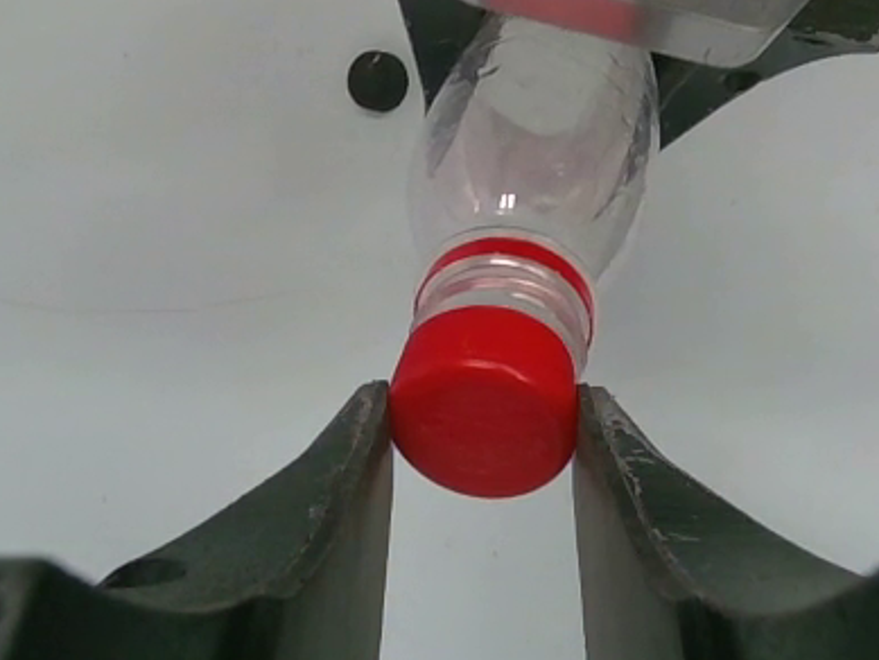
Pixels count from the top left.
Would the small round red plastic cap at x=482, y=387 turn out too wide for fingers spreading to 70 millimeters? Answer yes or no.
No.

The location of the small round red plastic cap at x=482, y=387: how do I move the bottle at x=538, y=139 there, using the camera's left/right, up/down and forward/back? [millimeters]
10 millimeters to the left, 44 millimeters down and 37 millimeters back.

